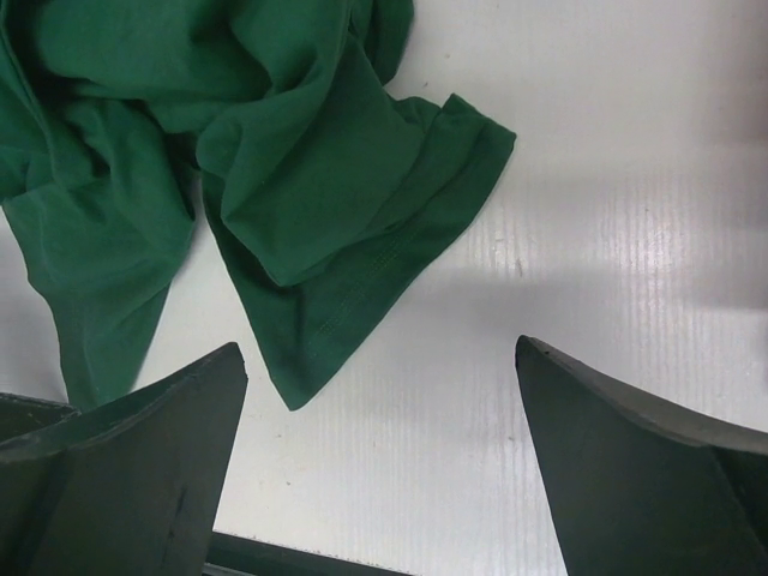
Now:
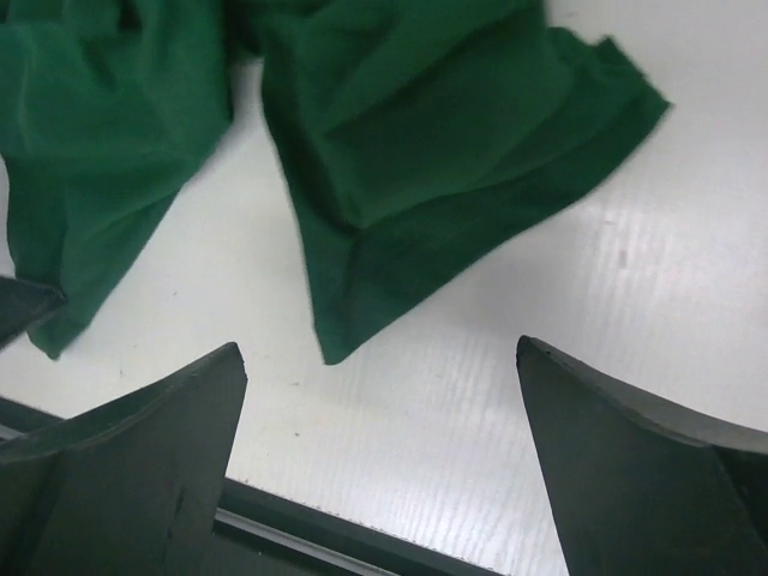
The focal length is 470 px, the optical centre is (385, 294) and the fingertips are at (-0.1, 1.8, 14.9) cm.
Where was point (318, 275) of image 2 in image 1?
[265, 334]
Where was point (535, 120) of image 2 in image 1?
[400, 172]
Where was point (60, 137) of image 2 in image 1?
[74, 266]
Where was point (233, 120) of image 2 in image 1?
[195, 220]
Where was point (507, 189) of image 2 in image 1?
[406, 230]
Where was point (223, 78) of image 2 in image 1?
[178, 191]
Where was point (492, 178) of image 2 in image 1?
[379, 224]
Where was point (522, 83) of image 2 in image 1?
[374, 147]
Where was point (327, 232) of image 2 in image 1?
[266, 296]
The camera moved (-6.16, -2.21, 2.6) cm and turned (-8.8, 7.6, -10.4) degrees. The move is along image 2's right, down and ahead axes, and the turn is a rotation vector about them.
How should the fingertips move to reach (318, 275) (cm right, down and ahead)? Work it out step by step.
Match in image 1: (265, 334)
Lens distortion: small
With the camera's turn undone = (265, 334) rotated by (8.8, -7.6, 10.4) degrees = (197, 233)
Parallax in x = 197 - 318 = -121 px
Pixels from centre = 197 - 385 = -188 px
Depth = (focal length × move right - pixels from centre × move ahead) / parallax = (470 × (-6.16) - (-188) × 2.6) / (-121) = (-2895.2 - (-488.8)) / (-121) = -2406.4 / (-121) = 19.9 cm
Right of the camera = (x - centre x) × depth / focal length = (318 - 385) × 19.9 / 470 = -2.8 cm
Down from the camera = (y - centre y) × depth / focal length = (275 - 294) × 19.9 / 470 = -0.8 cm
Offset = (right, down, depth) - fingertips = (-2.8, -0.8, 19.9) - (-0.1, 1.8, 14.9) = (-2.7, -2.6, 5.0) cm
Between the fingers? no
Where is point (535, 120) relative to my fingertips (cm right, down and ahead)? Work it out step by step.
Match in image 1: (400, 172)
Lens distortion: small
With the camera's turn undone = (400, 172) rotated by (8.8, -7.6, 10.4) degrees = (367, 90)
Parallax in x = 367 - 535 = -168 px
Pixels from centre = 367 - 385 = -18 px
Depth = (focal length × move right - pixels from centre × move ahead) / parallax = (470 × (-6.16) - (-18) × 2.6) / (-168) = (-2895.2 - (-46.8)) / (-168) = -2848.4 / (-168) = 17.0 cm
Right of the camera = (x - centre x) × depth / focal length = (535 - 385) × 17.0 / 470 = 5.4 cm
Down from the camera = (y - centre y) × depth / focal length = (120 - 294) × 17.0 / 470 = -6.3 cm
Offset = (right, down, depth) - fingertips = (5.4, -6.3, 17.0) - (-0.1, 1.8, 14.9) = (5.5, -8.1, 2.1) cm
Between the fingers? no
